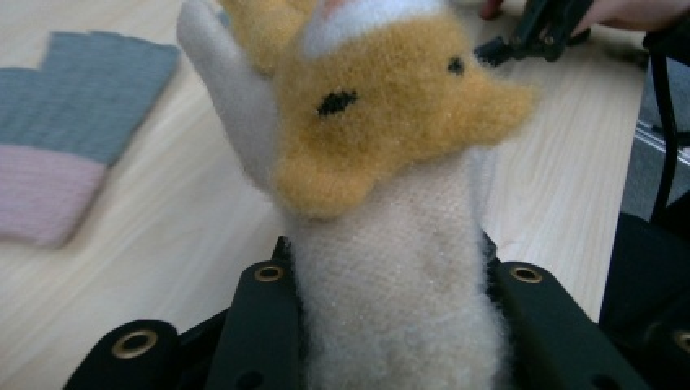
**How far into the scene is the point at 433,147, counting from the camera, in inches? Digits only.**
2.5

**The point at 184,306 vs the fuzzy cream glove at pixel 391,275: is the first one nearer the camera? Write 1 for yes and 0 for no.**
0

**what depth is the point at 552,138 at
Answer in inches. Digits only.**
11.0

